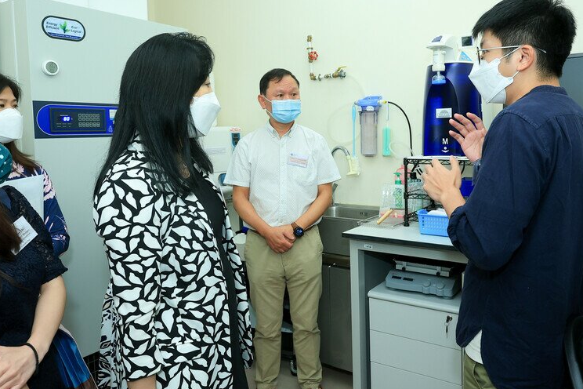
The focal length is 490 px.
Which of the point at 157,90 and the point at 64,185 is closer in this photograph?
the point at 157,90

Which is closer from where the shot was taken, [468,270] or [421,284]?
[468,270]

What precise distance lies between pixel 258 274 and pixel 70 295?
0.87 meters

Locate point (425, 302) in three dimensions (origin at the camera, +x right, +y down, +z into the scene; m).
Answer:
(0.57, 0.46, 2.07)

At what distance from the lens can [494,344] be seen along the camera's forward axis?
1219 millimetres

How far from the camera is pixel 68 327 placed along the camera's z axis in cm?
221

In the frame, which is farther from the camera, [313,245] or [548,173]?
[313,245]

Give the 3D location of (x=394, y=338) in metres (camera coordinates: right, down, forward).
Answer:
(0.45, 0.63, 2.15)

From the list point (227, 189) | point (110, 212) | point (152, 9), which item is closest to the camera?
point (110, 212)

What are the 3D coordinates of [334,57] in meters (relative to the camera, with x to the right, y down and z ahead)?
(0.26, -0.84, 2.97)

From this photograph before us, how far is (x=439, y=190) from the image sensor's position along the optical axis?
137 centimetres

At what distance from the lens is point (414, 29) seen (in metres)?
2.65

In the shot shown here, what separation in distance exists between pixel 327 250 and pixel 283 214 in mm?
395

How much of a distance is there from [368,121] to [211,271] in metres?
1.92

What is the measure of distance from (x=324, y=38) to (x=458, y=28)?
827 mm

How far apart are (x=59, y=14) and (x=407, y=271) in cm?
191

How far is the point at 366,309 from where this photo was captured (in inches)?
91.1

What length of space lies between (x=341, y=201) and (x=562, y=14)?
1951mm

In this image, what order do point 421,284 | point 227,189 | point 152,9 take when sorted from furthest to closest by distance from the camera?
point 152,9
point 227,189
point 421,284

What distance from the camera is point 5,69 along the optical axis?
2113mm

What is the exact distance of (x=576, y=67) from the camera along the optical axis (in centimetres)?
192

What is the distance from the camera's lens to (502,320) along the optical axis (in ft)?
3.97

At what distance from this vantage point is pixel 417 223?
235cm
